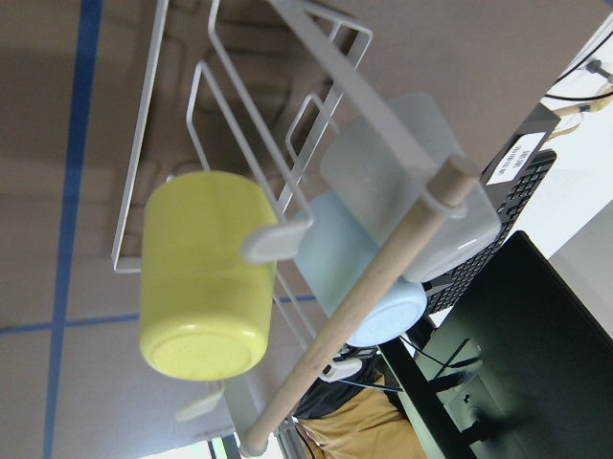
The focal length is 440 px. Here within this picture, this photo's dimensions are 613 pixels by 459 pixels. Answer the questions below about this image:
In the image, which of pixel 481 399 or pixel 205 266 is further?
pixel 481 399

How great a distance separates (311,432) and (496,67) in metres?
1.65

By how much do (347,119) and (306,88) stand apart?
0.06 m

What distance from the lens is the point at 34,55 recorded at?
0.23 metres

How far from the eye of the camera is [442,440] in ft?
2.09

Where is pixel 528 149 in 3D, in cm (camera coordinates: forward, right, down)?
(56.7, 28.2, -10.1)

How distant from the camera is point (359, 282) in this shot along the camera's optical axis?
0.19 meters

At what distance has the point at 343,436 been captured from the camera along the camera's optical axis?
1.68 meters

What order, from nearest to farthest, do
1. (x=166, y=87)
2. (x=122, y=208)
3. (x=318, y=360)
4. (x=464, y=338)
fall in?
(x=318, y=360) < (x=166, y=87) < (x=122, y=208) < (x=464, y=338)

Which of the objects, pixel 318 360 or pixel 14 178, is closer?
pixel 318 360

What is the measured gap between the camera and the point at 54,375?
0.45 m

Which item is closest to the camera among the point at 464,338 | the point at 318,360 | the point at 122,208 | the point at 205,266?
the point at 205,266

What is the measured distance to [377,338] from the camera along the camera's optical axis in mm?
271

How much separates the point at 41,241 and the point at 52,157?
7.7 cm

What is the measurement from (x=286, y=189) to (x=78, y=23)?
0.19 meters

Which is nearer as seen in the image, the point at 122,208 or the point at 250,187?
the point at 250,187

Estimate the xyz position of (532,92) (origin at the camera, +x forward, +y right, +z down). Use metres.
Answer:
(0.423, 0.215, -0.130)

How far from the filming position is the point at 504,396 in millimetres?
616

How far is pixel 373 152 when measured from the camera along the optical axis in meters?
0.22

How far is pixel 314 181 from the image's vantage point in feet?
1.27

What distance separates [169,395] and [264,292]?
0.46 metres

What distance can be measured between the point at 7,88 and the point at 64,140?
0.04 metres

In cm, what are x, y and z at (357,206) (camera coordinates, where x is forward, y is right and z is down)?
(23.5, 2.7, -1.2)
